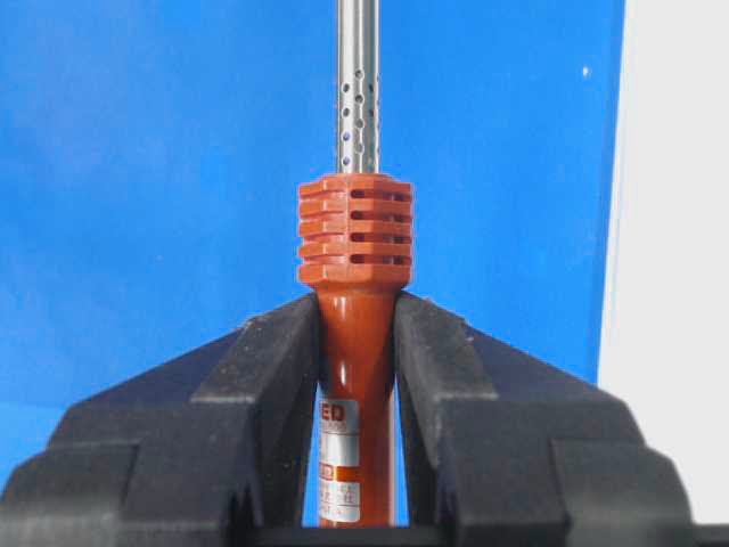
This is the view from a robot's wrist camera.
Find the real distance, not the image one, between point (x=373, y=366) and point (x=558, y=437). 7.6cm
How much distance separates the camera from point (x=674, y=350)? 27.7cm
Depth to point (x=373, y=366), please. 15.2cm
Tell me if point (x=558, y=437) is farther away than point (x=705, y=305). Nope
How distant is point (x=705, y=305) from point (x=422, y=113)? 13.0cm
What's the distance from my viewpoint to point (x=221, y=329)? 29.5cm
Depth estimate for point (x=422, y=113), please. 29.2cm
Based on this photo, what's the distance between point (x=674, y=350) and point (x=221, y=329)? 17.4cm
